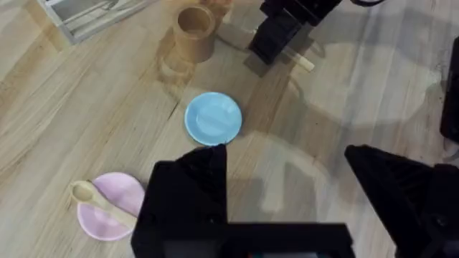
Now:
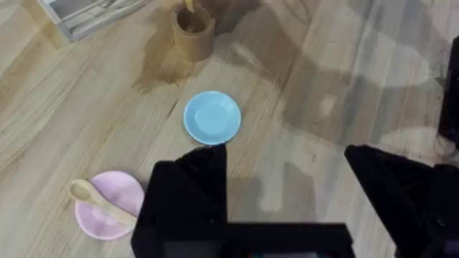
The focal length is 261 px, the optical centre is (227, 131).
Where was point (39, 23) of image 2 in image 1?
[40, 25]
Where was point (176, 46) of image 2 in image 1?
[177, 47]
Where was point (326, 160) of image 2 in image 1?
[327, 161]
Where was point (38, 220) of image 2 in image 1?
[40, 221]
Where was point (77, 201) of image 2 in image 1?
[79, 202]
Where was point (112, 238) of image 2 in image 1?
[114, 239]
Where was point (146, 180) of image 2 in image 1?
[147, 181]
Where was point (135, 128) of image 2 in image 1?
[136, 130]
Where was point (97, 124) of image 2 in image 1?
[99, 125]
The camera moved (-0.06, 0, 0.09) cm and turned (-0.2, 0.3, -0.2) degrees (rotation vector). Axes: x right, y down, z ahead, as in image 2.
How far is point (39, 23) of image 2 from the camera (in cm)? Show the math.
Same point in image 1: (40, 25)
Lens distortion: small
With the camera's turn undone = (40, 25) rotated by (0.2, -0.3, 0.2) degrees = (38, 23)
Parallax in x = 38 − 39 = -1 px, too small to triangulate
Estimated depth ≈ 38.7 cm
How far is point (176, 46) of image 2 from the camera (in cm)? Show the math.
Same point in image 1: (177, 47)
Lens distortion: small
With the camera's turn undone = (177, 47) rotated by (0.2, -0.3, 0.2) degrees = (176, 46)
Parallax in x = 176 − 176 = 0 px, too small to triangulate
Estimated depth ≈ 40.1 cm
